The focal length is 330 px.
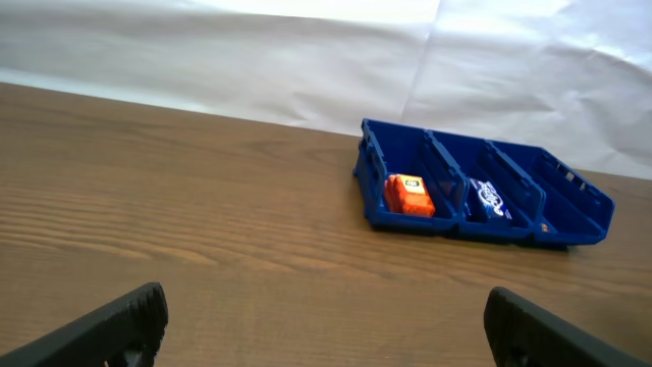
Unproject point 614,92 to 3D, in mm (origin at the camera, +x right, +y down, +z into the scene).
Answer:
(539, -168, 596)

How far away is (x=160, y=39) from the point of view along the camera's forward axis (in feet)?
1.732

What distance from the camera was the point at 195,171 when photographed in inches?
17.18

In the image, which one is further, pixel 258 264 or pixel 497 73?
pixel 497 73

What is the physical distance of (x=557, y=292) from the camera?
0.368 metres

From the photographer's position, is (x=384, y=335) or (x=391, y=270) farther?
(x=391, y=270)

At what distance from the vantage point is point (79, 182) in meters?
0.375

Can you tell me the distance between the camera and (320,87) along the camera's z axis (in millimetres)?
568

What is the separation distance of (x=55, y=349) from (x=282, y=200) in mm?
354

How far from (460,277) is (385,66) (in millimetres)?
357

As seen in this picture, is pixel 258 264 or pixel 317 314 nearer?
pixel 317 314

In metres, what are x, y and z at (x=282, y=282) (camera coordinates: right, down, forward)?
(-0.034, 0.092, 0.309)

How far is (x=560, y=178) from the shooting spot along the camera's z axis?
0.461 meters

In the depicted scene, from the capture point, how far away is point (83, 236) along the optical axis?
31.2 centimetres

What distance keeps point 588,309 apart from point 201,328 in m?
0.395

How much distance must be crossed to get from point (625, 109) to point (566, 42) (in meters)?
0.204

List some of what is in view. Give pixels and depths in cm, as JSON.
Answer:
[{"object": "creased white sheet", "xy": [255, 56], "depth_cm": 54.3}]

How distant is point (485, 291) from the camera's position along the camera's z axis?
348mm
